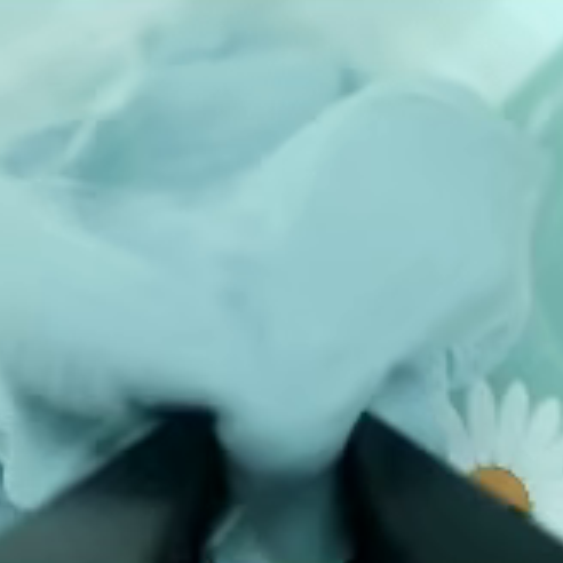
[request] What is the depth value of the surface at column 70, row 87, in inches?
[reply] 15.0 in.
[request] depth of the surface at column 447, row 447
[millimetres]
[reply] 386 mm.
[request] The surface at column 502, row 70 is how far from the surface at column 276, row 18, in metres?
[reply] 0.111 m.
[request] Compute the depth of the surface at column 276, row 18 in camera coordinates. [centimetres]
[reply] 39.0 cm.
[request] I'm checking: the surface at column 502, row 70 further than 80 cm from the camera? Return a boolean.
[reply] False
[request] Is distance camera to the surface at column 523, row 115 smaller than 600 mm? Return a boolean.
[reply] True
